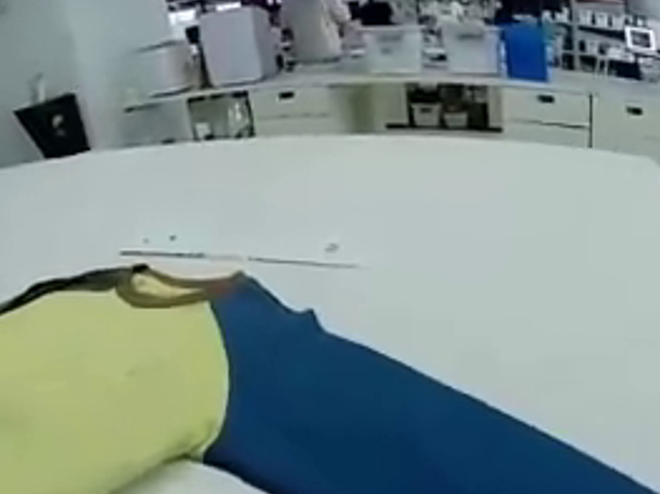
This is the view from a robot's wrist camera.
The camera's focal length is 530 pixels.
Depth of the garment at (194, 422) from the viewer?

29.5 cm

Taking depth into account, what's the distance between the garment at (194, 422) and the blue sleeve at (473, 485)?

16.6 cm

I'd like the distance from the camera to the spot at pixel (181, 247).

59.7 cm

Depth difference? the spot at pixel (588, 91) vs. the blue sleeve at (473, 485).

172.6 cm

